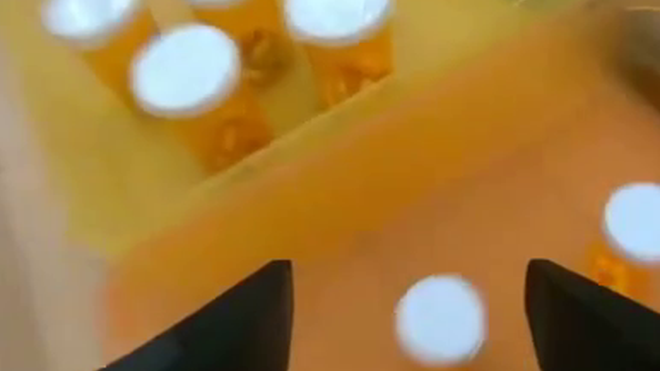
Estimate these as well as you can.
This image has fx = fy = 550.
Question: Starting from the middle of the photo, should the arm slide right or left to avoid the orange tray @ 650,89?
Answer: left

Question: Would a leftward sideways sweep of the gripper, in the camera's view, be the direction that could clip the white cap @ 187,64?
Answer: yes

